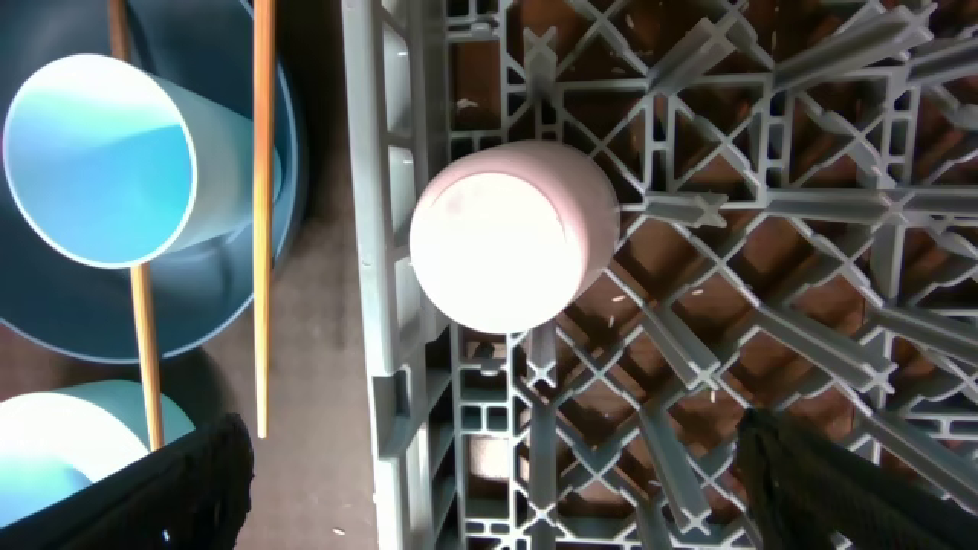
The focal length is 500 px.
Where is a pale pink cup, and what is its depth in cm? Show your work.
Location: (514, 223)
Endpoints: (487, 149), (544, 322)
Size in pixels = sqrt((544 - 487)**2 + (322 - 149)**2) = 182 px
Real size ~ 5.4 cm
Distance from the camera = focal length * real size / size in pixels = 500 * 5.4 / 182 = 14.8 cm
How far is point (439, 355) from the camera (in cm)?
24.9
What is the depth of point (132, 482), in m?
0.070
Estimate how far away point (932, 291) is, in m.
0.219
